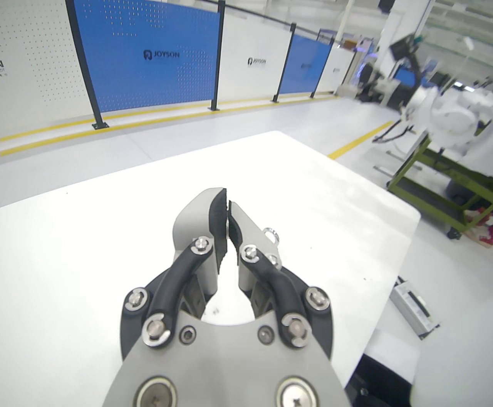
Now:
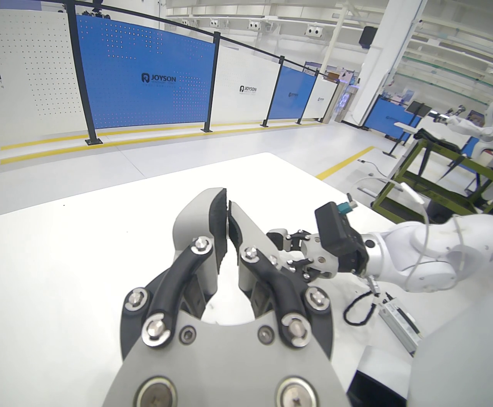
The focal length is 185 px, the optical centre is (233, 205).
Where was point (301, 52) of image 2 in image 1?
[315, 19]
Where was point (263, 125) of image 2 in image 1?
[274, 100]
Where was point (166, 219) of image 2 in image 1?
[169, 205]
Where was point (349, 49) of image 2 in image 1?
[367, 15]
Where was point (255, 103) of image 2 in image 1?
[265, 77]
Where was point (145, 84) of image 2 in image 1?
[147, 62]
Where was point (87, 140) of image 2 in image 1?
[93, 124]
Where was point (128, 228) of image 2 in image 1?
[131, 215]
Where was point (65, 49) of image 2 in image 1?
[65, 30]
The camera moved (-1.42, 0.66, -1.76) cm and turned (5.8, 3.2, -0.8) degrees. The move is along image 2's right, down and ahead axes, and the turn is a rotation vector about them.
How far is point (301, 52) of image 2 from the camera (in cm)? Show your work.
Same point in image 1: (315, 19)
Lens distortion: too large to triangulate
Depth ≈ 497.0 cm
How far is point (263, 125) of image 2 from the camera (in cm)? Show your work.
Same point in image 1: (274, 100)
Lens distortion: small
With the camera's turn undone = (274, 100) rotated by (-5.8, -3.2, 0.8) degrees = (263, 125)
Disparity in x = 263 − 263 = 0 px, too small to triangulate
Depth ≈ 347.4 cm
